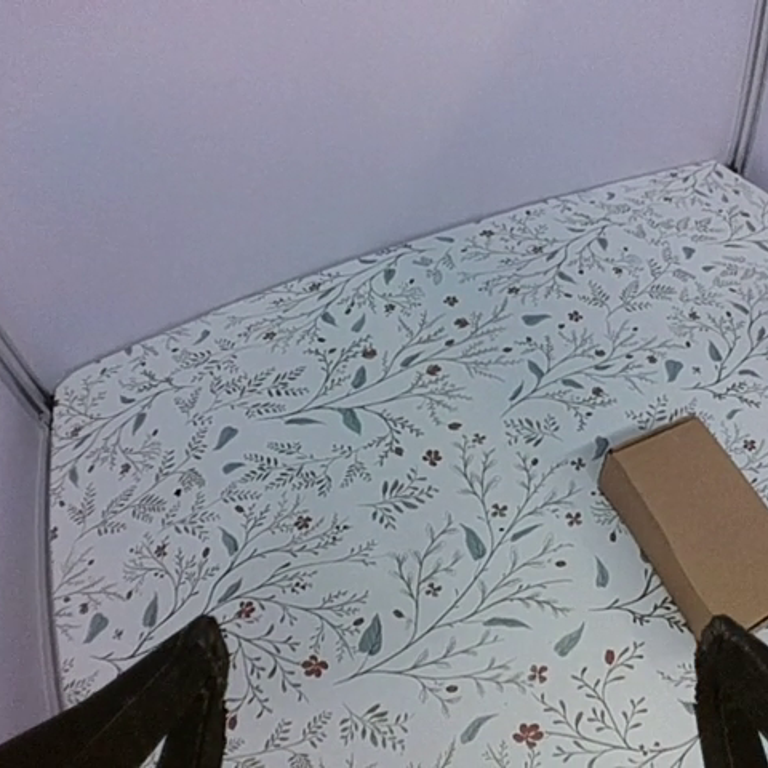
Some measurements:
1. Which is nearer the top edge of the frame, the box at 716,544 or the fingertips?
The box at 716,544.
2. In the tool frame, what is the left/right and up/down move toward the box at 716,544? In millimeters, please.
Right 184 mm, down 172 mm.
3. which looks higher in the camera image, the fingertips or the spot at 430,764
The fingertips.
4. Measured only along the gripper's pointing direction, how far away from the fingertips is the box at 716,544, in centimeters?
20.8 cm.
